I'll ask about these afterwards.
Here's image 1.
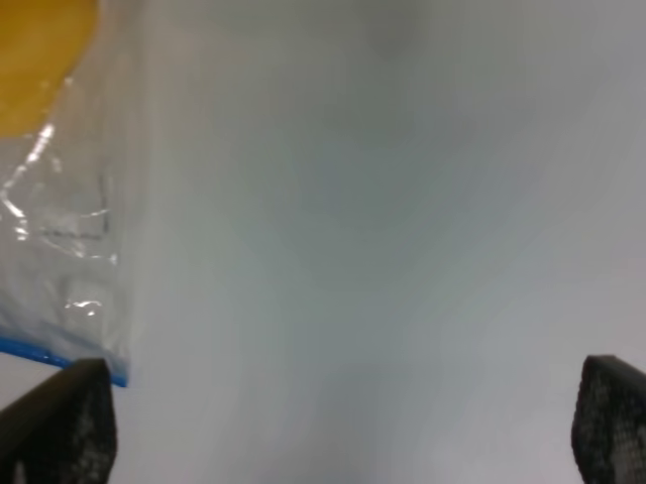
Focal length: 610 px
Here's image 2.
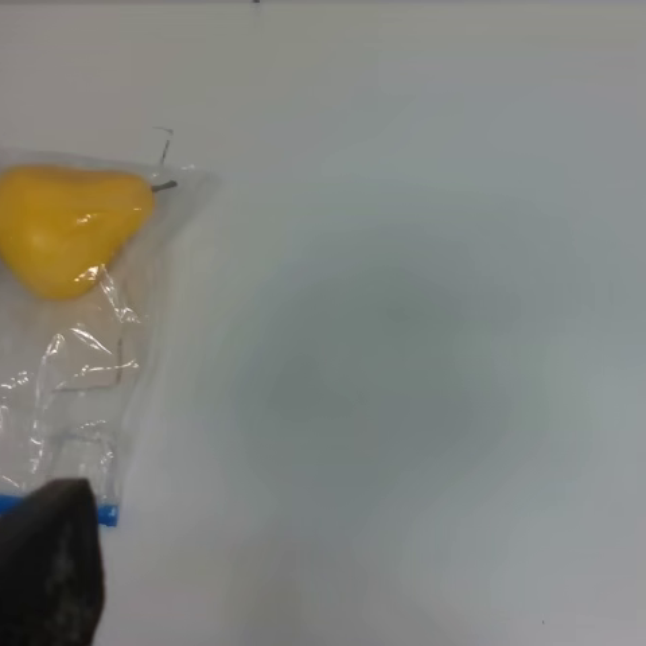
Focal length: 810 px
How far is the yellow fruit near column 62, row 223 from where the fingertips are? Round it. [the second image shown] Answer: 40 centimeters.
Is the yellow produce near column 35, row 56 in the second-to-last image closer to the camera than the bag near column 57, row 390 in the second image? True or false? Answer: True.
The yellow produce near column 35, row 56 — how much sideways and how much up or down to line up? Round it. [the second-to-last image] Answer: 16 centimeters to the left, then 4 centimeters up.
